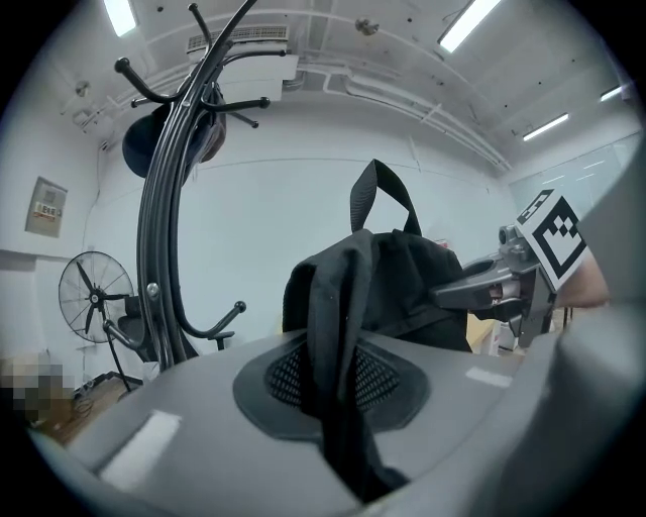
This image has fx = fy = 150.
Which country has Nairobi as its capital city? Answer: Nairobi is the capital city of Kenya.
What's the range from the camera to point x=364, y=121? Answer: About 1.519 metres from the camera.
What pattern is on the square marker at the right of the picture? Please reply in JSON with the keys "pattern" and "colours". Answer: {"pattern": "blocky fiducial marker code", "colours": ["black", "white"]}
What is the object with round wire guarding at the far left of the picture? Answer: It is a black fan on a stand.
What is the Euclidean distance between the bag at x=404, y=268 and point x=231, y=145? Answer: Roughly 1.744 metres.
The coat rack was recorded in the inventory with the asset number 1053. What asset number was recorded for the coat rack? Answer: The asset number recorded for the coat rack is 1053.
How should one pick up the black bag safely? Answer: Grasp it by its top loop handle and lift slowly, keeping the dangling strap from snagging.
